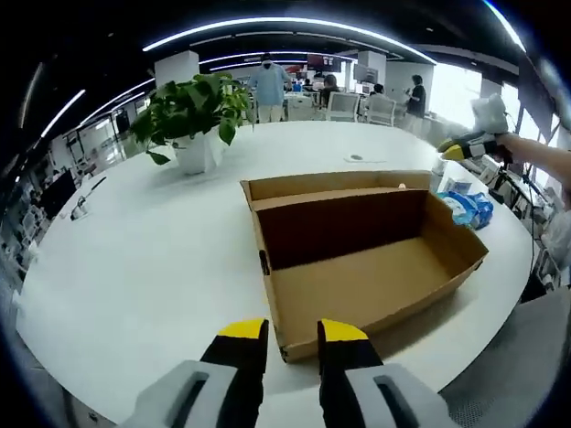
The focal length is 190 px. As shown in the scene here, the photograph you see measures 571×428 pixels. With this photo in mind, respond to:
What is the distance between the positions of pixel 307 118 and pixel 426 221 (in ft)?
9.790

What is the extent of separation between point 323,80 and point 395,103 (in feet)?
4.062

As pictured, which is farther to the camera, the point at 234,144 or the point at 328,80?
the point at 328,80

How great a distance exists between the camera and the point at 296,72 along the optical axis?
525.8cm

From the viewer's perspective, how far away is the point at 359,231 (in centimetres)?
27.5

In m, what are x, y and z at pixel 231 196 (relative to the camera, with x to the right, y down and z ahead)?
(-0.120, -0.040, 0.413)

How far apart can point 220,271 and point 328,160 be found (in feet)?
1.444

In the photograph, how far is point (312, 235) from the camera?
260mm

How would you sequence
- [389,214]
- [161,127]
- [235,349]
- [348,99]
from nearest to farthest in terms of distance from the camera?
[235,349]
[389,214]
[161,127]
[348,99]

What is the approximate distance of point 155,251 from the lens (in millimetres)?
291

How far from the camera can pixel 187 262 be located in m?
0.274

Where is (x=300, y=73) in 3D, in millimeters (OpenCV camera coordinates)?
(437, -4765, 5236)

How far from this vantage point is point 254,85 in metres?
2.235

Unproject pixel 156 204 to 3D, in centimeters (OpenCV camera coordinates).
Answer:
(-33.1, -3.2, 41.4)

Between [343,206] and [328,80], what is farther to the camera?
[328,80]

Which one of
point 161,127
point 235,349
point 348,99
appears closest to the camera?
point 235,349

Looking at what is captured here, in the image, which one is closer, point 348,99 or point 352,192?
point 352,192

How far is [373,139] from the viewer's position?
0.769 m

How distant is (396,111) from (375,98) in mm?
590

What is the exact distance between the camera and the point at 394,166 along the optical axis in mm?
541

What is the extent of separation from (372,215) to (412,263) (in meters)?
0.105

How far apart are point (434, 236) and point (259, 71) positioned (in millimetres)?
2770

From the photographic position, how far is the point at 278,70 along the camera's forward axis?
6.870ft
